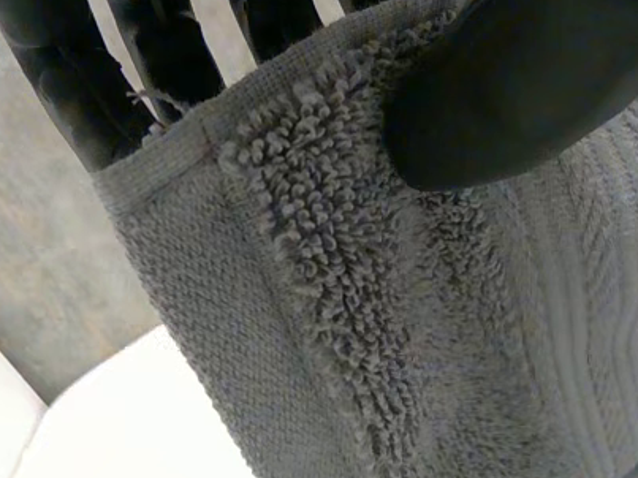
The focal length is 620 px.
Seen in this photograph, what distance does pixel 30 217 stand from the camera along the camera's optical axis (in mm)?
664

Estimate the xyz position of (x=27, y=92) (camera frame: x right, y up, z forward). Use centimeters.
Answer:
(-29.8, 15.0, 63.7)

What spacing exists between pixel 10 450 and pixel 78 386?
4.11 inches

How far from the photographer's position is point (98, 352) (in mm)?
707

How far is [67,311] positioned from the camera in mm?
692

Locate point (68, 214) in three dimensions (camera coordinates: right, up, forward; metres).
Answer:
(-0.268, 0.026, 0.671)

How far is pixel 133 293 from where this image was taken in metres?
0.702

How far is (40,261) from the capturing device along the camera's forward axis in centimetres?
67.6

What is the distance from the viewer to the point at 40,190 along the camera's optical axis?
660mm

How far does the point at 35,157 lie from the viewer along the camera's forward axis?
652 mm

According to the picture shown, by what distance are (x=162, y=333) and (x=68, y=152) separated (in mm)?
216

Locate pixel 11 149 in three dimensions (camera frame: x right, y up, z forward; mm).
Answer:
(-318, 93, 646)

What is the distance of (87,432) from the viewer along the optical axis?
1.806 feet

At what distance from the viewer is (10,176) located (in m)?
0.651

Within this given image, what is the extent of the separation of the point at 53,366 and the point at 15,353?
0.138 ft
